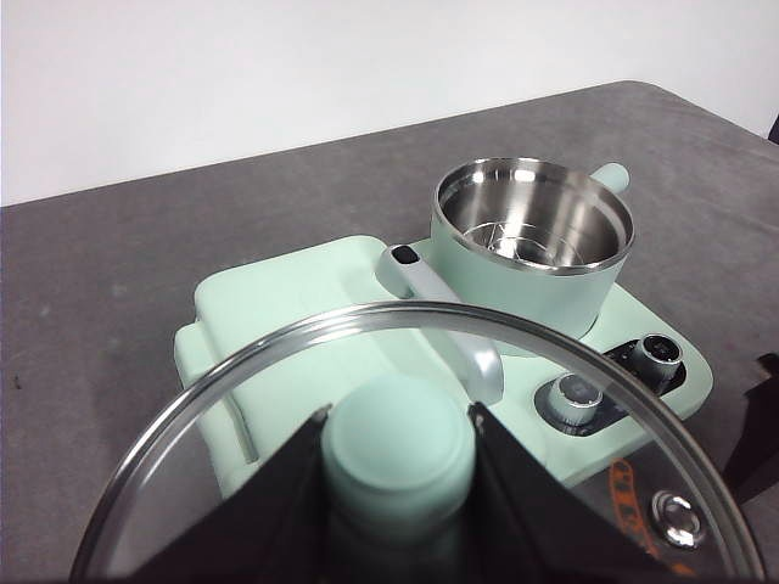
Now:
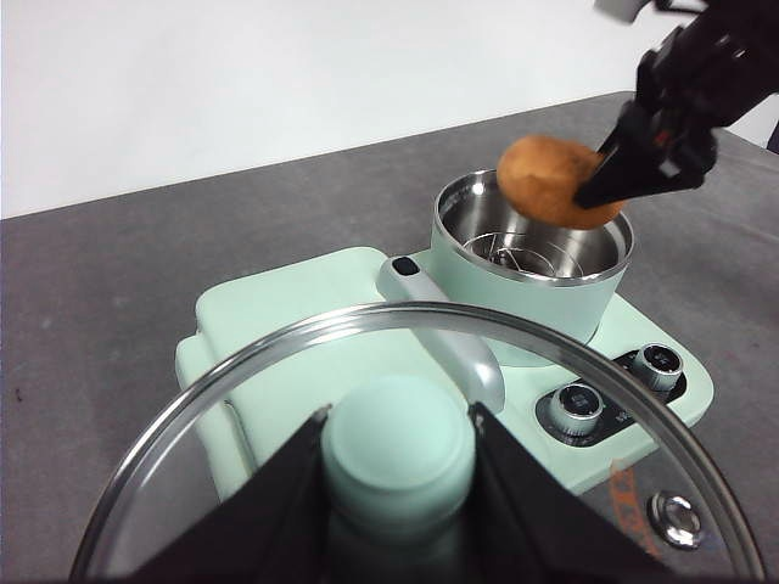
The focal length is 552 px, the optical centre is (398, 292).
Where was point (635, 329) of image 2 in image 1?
[635, 318]
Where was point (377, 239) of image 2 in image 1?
[377, 228]
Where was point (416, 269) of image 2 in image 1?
[416, 258]
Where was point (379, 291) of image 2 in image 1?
[379, 280]
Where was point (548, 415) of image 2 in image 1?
[547, 404]
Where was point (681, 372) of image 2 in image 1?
[680, 362]
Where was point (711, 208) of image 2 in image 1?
[711, 199]
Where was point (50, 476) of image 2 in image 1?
[50, 463]
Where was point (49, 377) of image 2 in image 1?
[48, 365]
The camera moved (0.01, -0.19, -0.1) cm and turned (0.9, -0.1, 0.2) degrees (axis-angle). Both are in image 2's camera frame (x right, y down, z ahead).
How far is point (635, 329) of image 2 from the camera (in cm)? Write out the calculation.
Same point in image 1: (635, 318)
Lens distortion: small
Corrected for the turn = (635, 318) rotated by (-0.9, 0.1, -0.2) degrees = (636, 326)
Parallax in y = 326 − 329 = -3 px, too small to triangulate
Depth by eye ≈ 47.1 cm
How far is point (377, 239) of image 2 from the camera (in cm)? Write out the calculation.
Same point in image 1: (377, 228)
Lens distortion: small
Corrected for the turn = (377, 228) rotated by (-0.9, 0.1, -0.2) degrees = (378, 237)
Parallax in y = 237 − 239 = -2 px, too small to triangulate
Depth by eye ≈ 64.4 cm
